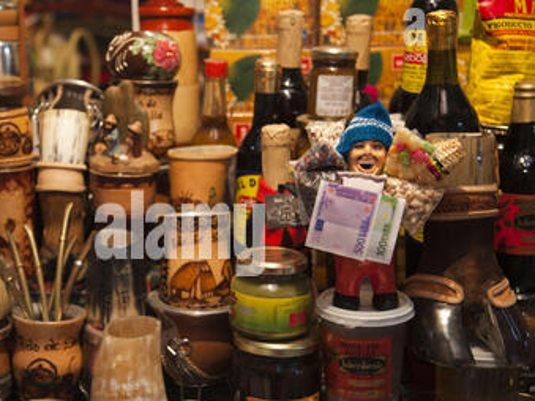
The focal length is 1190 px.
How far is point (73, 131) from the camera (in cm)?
132.5
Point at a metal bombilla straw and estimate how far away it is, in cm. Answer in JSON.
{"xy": [60, 264], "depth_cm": 125.8}
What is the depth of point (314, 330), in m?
1.16
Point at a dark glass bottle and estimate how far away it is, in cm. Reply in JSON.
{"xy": [254, 146], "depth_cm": 131.5}
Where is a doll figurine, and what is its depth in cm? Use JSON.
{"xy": [371, 161], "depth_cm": 110.8}
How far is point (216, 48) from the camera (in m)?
1.48
